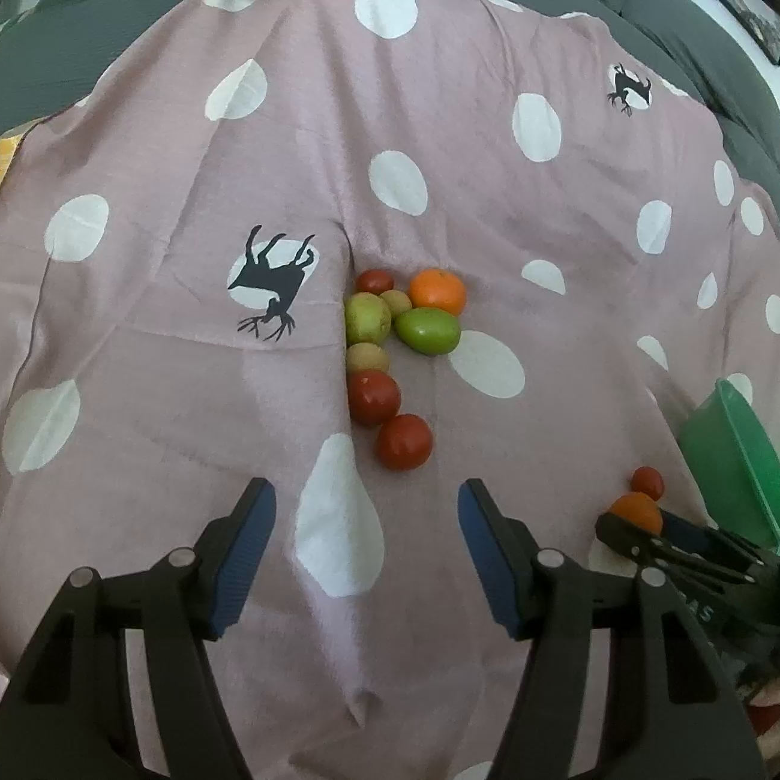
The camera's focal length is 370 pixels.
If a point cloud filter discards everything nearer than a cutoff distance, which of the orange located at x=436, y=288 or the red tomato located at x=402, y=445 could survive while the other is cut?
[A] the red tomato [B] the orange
B
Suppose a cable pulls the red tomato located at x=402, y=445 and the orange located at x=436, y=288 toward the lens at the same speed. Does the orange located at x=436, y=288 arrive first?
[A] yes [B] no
B
